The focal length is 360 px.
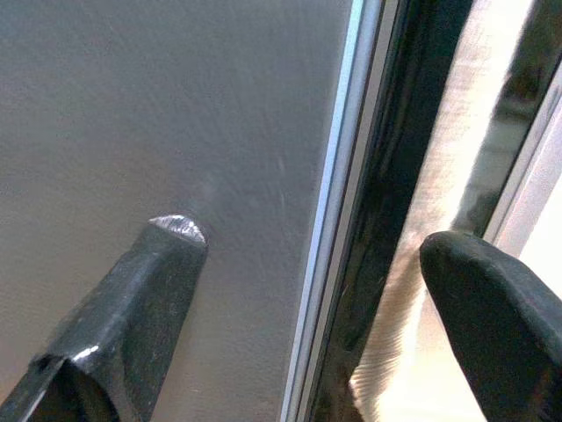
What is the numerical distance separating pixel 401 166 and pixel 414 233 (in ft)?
0.078

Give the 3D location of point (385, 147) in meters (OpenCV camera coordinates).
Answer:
(0.025, -0.016, 0.090)

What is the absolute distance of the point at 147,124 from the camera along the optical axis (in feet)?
0.285

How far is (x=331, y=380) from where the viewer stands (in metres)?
0.133

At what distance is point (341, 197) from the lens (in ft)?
0.316

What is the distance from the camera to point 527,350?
62mm

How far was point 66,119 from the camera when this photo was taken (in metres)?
0.089

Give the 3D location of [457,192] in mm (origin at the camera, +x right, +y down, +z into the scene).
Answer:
(51, -6, 106)

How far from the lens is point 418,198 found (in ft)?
0.331

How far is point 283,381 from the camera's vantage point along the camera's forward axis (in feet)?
0.432

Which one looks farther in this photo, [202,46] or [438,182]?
[438,182]

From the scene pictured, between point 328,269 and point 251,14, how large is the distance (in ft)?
0.231

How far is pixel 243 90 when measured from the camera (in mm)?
80

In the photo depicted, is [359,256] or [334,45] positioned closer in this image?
[334,45]

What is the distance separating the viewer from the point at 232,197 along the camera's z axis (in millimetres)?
93

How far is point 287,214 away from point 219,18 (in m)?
0.047

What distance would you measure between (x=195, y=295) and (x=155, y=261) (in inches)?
1.43

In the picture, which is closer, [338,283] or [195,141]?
[195,141]

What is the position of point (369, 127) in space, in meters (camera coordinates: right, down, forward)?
(0.020, -0.021, 0.087)

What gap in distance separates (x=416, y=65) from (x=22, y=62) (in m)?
0.090

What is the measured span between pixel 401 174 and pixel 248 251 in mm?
46
